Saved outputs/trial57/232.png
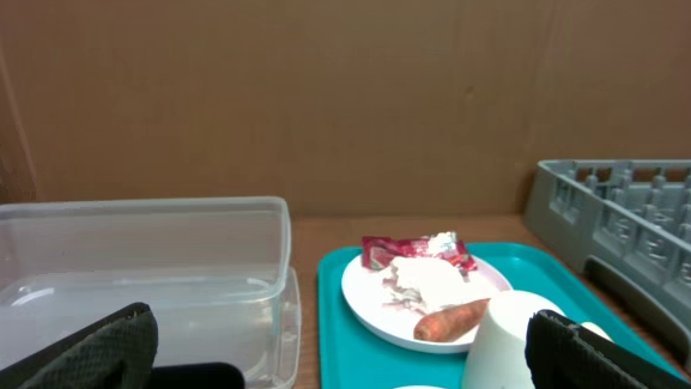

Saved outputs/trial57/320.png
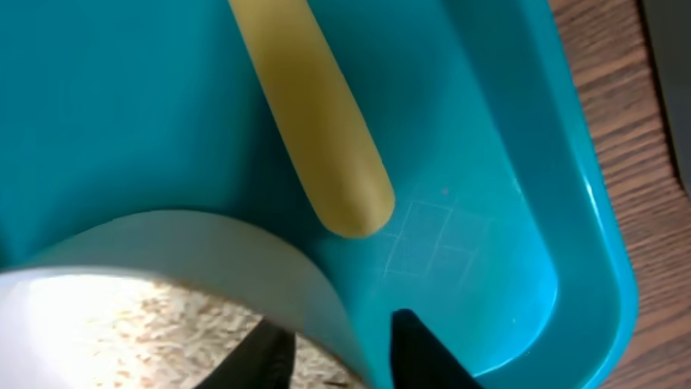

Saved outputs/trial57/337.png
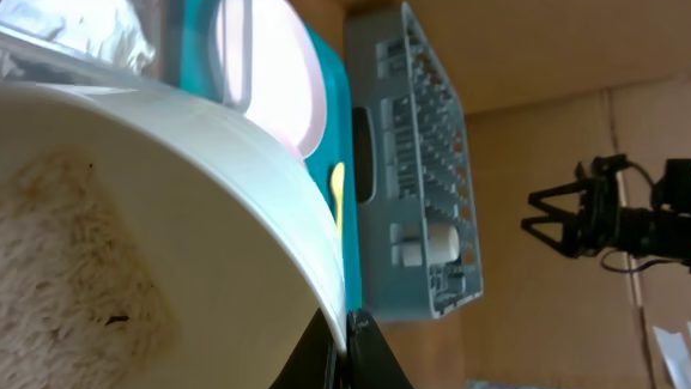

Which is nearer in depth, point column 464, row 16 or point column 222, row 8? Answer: I'd say point column 222, row 8.
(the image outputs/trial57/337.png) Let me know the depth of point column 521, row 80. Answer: 0.941 m from the camera.
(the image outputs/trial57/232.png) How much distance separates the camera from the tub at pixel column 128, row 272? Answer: Roughly 0.462 m from the viewpoint.
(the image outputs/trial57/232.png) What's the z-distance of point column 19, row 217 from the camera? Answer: Somewhere near 0.413 m.
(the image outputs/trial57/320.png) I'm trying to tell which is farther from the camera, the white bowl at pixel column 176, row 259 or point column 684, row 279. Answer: Point column 684, row 279 is the more distant one.
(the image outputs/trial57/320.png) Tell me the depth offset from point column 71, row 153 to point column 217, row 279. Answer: About -0.026 m.
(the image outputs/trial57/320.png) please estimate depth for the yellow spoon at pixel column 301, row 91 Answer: The yellow spoon at pixel column 301, row 91 sits about 0.090 m away.
